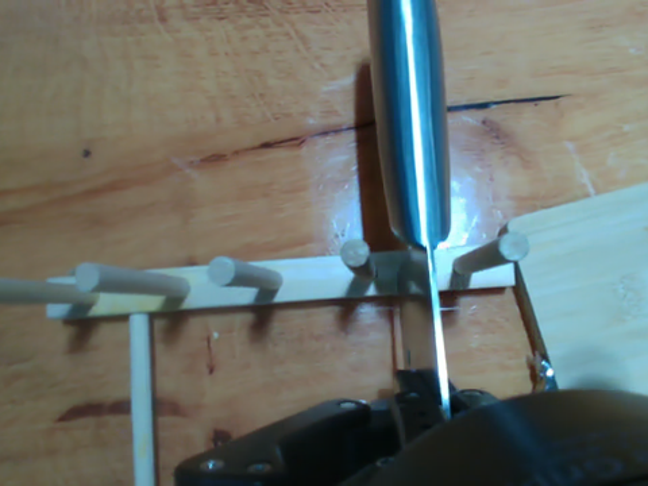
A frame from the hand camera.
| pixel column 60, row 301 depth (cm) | 24.0 |
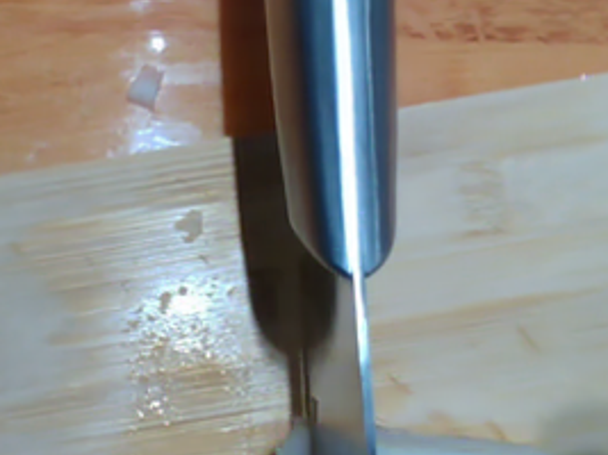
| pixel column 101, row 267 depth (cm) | 25.8 |
